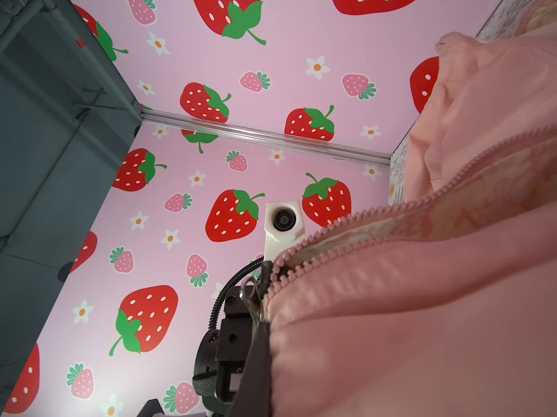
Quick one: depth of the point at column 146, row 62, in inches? Depth: 27.9in.
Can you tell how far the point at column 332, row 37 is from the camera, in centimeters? Roughly 52.2cm.
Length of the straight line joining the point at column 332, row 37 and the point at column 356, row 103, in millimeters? 189mm
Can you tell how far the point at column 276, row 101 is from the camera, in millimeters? I'd estimate 723mm.
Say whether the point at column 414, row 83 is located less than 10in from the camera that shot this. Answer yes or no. no
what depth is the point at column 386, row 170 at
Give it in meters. About 0.818m from the camera.
